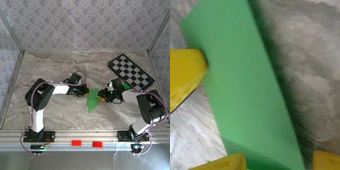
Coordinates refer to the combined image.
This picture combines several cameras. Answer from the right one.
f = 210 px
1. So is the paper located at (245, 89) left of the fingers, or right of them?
Left.
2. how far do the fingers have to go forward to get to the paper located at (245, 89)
1.3 in.
